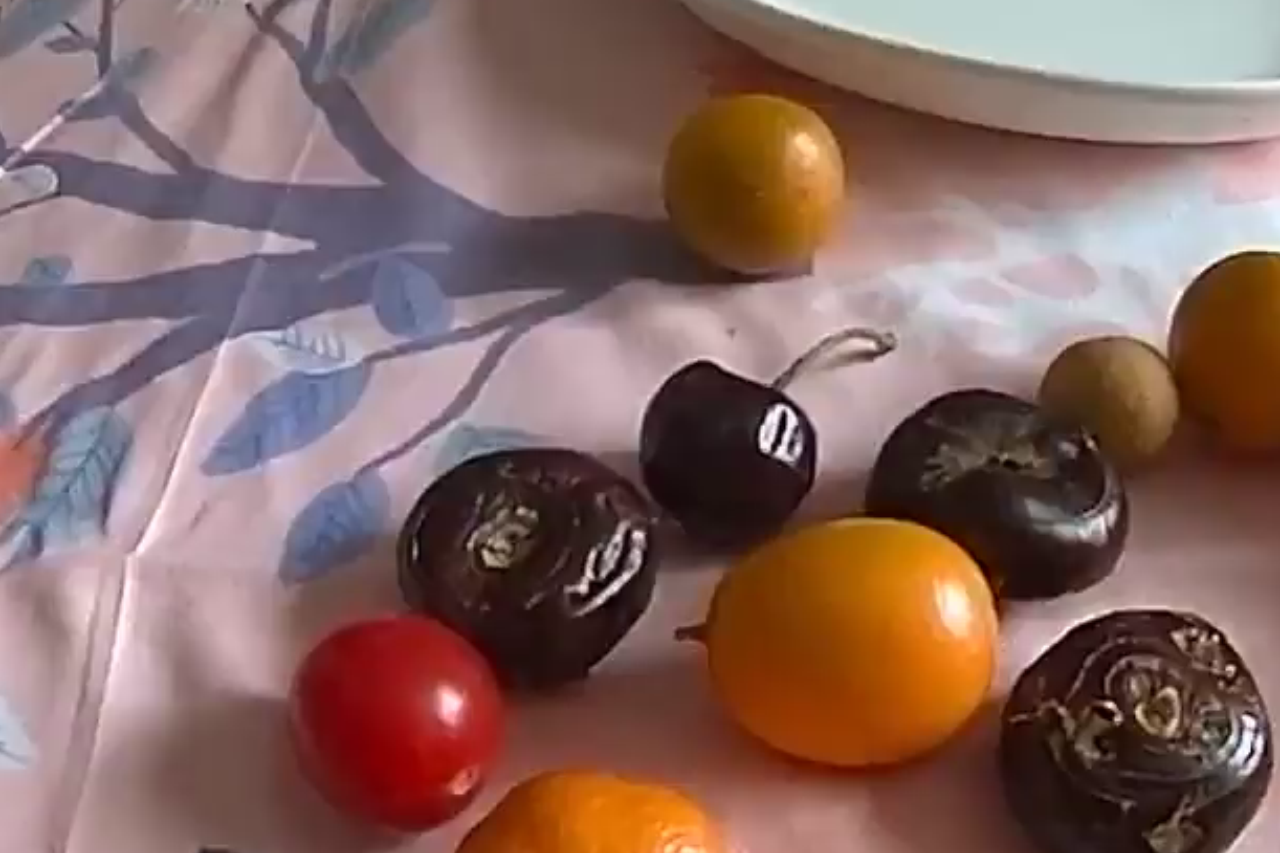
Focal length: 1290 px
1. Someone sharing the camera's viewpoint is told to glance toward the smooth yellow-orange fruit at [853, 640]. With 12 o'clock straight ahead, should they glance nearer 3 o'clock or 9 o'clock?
3 o'clock
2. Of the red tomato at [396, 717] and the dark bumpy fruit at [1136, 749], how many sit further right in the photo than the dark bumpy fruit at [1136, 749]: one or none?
None
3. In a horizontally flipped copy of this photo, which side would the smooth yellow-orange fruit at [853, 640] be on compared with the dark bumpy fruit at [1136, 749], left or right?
Right
